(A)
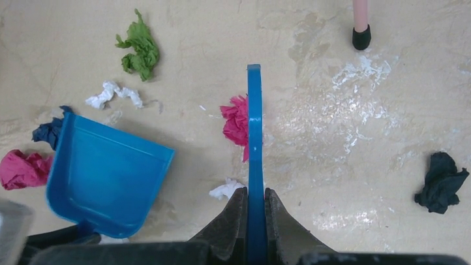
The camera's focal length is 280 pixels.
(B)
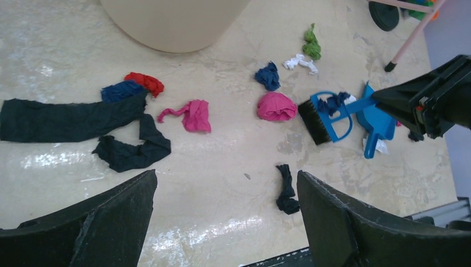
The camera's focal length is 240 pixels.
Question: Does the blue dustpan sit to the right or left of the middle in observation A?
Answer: Left.

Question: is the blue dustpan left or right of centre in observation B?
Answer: Right.

